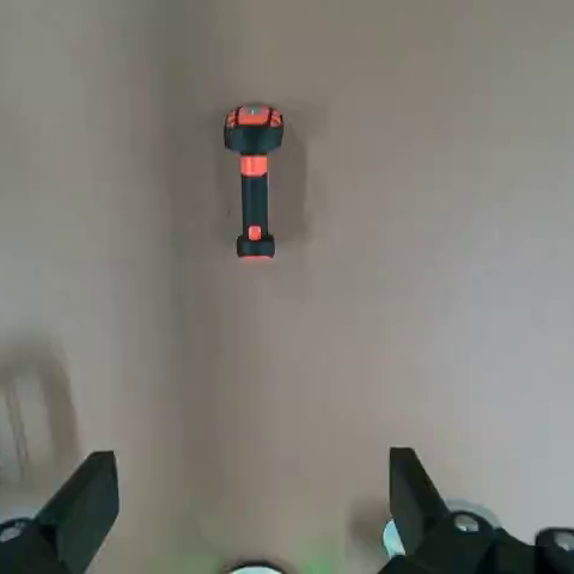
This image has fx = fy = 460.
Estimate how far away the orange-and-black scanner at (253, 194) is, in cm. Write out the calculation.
Physical size ≈ 18.5 cm
Edges: (253, 104), (253, 257)
Size in pixels = 257 − 104 = 153 px
Distance from the camera = focal length × physical size / size in pixels = 460 × 18.5 / 153 = 55.6 cm
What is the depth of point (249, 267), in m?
0.640
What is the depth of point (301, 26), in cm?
58.3
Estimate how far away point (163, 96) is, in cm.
59.8
